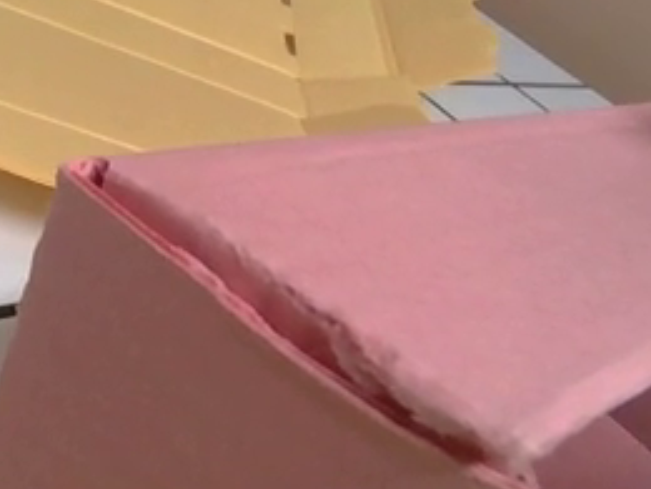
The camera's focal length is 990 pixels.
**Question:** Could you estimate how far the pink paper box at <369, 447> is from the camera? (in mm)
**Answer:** 64 mm

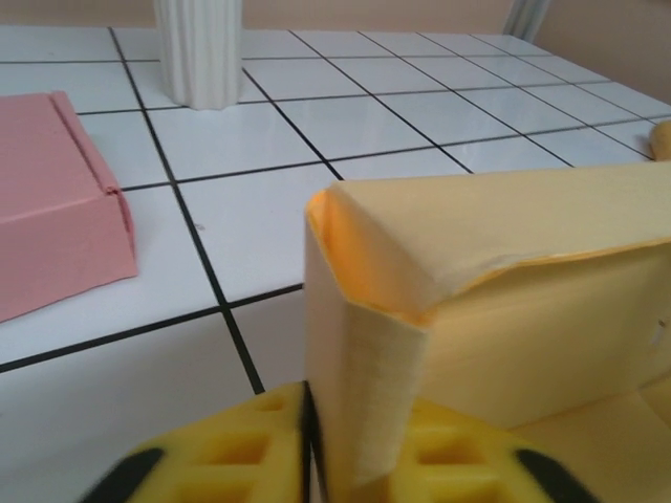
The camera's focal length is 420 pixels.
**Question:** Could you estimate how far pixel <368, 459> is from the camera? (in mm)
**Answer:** 63 mm

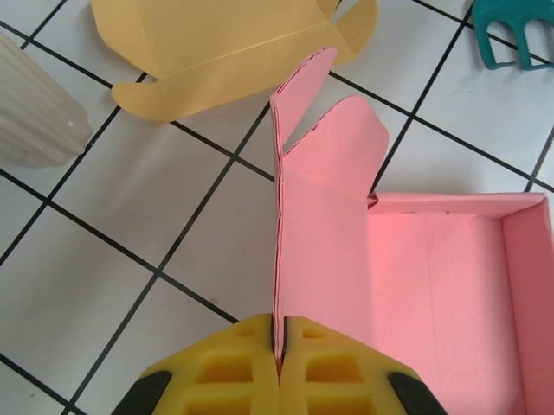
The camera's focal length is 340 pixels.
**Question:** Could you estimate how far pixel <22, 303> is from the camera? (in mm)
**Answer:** 233 mm

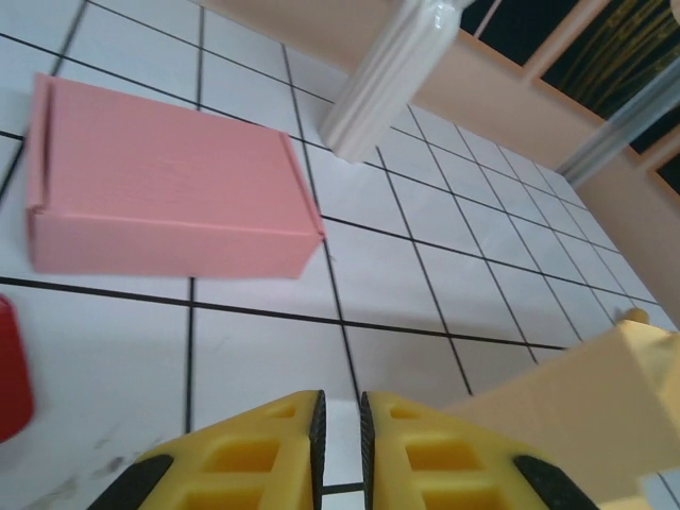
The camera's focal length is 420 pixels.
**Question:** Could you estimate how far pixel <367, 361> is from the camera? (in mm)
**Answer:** 274 mm

